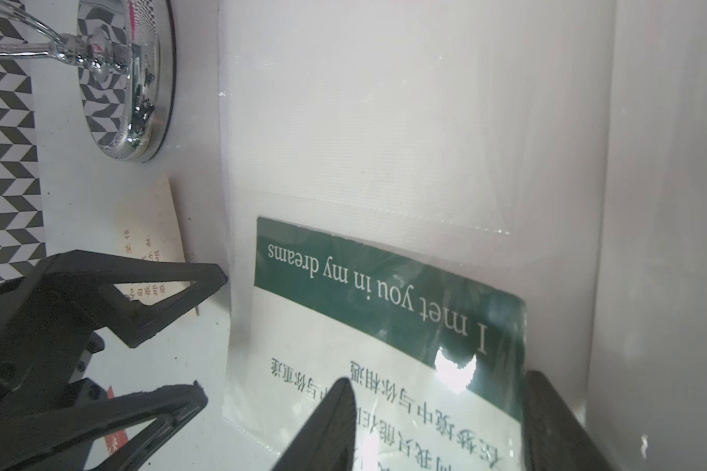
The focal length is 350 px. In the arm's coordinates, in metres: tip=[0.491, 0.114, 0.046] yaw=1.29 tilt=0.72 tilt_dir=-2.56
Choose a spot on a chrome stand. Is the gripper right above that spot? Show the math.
Chrome stand: at (119, 49)
Going straight down, the gripper lands at: (468, 345)
Offset right in the image ≈ -0.286 m
Offset up in the image ≈ 0.147 m
Image right, in the arm's axes = (cos(yaw), sin(yaw)) = (cos(1.29), sin(1.29)) = (0.277, 0.961)
Image up, in the arm's axes = (-sin(yaw), cos(yaw)) = (-0.961, 0.277)
Move = offset right × image right + offset up × image up = -0.286 × (0.277, 0.961) + 0.147 × (-0.961, 0.277) = (-0.220, -0.234) m
Target = tip + move = (0.491, 0.114) + (-0.220, -0.234) = (0.271, -0.120) m
Distance to move = √((-0.220)² + (-0.234)²) = 0.321 m
Lined up (within 0.02 m)? 0.321 ≥ 0.02, so no
